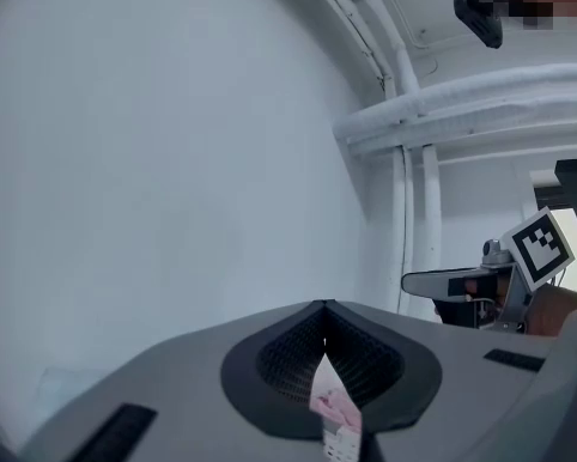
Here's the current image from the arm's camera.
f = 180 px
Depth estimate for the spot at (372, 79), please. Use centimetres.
126.8 centimetres.
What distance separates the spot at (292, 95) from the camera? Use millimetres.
783 millimetres.
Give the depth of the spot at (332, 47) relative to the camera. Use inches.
39.8 inches.
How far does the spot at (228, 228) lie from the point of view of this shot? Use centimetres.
62.5 centimetres.
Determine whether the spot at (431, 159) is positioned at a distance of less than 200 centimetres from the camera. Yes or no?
Yes.
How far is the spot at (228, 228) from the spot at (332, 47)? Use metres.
1.608 metres.
